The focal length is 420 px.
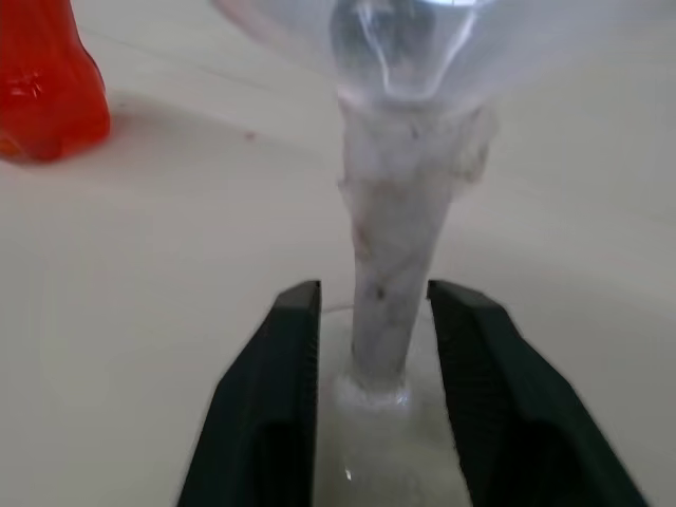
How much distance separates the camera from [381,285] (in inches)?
3.63

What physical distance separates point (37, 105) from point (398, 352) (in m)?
0.19

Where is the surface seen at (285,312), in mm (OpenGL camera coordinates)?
(-8, -11, -76)

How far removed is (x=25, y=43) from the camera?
169 millimetres

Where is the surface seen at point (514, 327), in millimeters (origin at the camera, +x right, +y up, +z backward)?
(32, -13, -72)

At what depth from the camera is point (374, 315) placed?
9.4cm

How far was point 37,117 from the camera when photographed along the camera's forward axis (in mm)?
185

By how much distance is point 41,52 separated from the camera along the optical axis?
17.4 centimetres

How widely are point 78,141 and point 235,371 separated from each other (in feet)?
0.62

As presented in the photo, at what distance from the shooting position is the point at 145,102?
0.815 feet

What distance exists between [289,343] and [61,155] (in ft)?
0.64

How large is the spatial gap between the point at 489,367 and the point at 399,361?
0.098 ft

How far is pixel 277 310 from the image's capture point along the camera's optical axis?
7.7 centimetres

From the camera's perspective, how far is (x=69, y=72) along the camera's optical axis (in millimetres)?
186

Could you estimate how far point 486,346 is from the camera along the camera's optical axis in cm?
6.9

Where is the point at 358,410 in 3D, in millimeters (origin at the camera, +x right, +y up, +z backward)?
(6, -36, -96)

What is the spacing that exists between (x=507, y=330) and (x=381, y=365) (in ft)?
0.10
